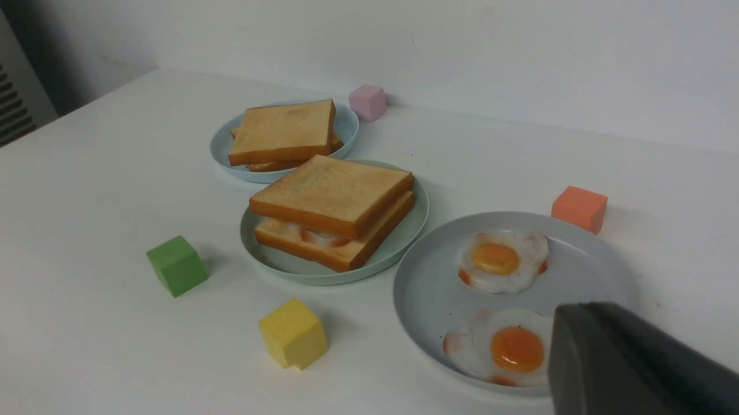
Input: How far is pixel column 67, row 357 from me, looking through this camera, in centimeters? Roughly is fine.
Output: 43 centimeters
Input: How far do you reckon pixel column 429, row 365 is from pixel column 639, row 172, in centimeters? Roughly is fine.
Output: 32 centimeters
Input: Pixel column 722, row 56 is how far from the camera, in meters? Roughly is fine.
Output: 0.50 meters
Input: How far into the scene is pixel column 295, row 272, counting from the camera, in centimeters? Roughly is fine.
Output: 48 centimeters
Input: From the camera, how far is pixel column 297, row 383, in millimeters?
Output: 388 millimeters
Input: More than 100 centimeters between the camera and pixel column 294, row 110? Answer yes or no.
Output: No
